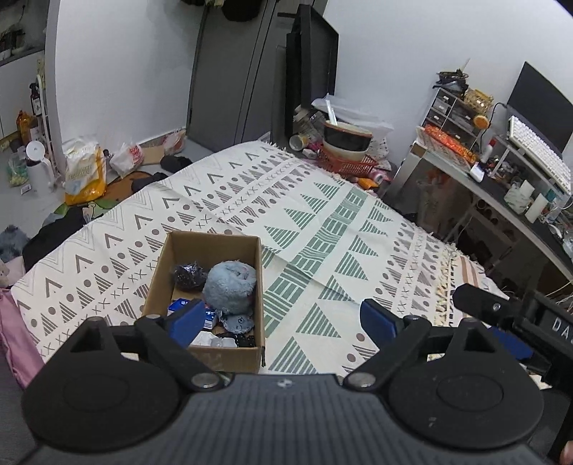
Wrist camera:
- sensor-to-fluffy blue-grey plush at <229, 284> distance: 36 cm.
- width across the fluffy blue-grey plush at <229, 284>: 7 cm.
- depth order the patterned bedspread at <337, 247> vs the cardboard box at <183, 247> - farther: The patterned bedspread.
